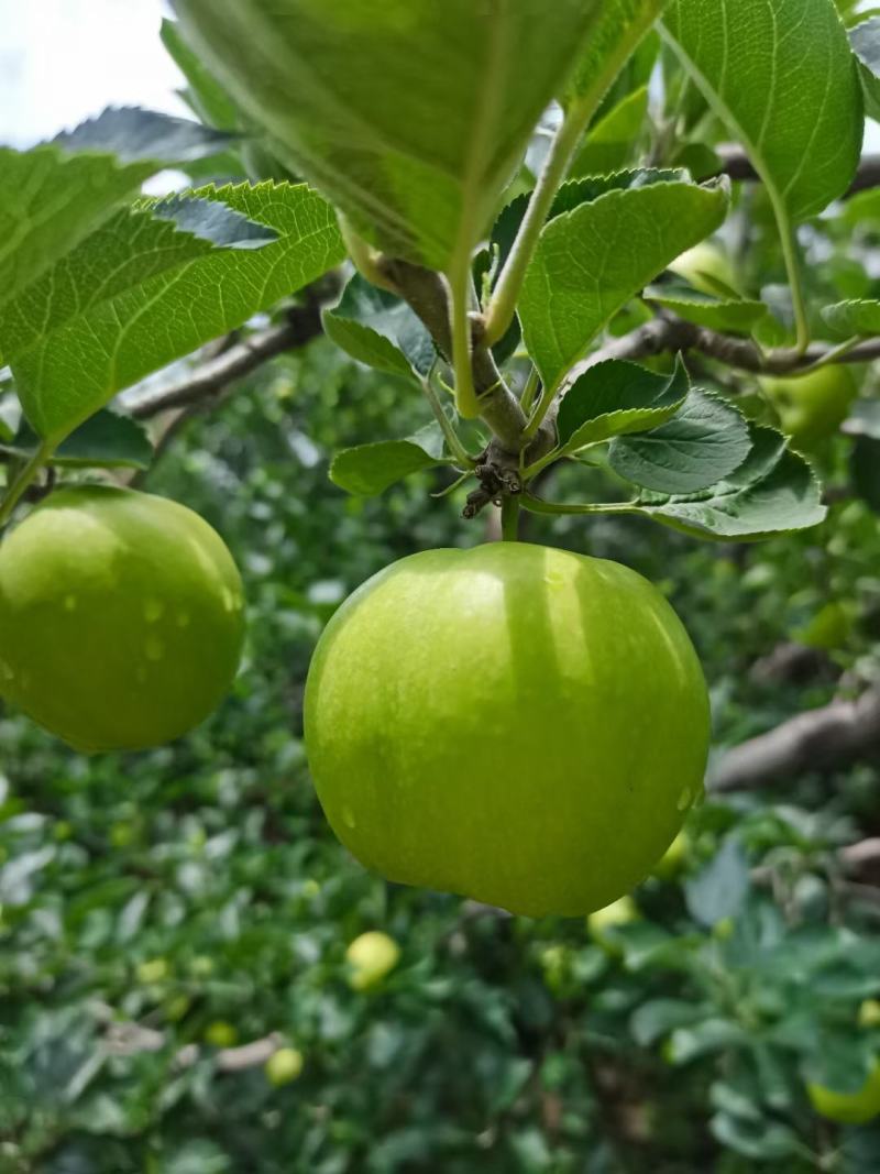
Question: Give the range difference of the green leaf located at (175,307) relative to the large green apple located at (509,725). Report lengths in m.
Answer: 0.045 metres.

Question: What depth would a depth sensor at the camera report for the blurred leaf located at (685,448)? Report lengths in m.
Answer: 0.296 metres.

Question: How far is the blurred leaf located at (685,448) from the surface at (730,10)? Report lengths in m.
Answer: 0.085 metres.

Question: distance from camera to the surface at (468,800)? Report lengths in m.
Answer: 0.268 metres.

Question: Report the depth value at the surface at (644,461). Report lengths in m.
Answer: 0.297 metres.

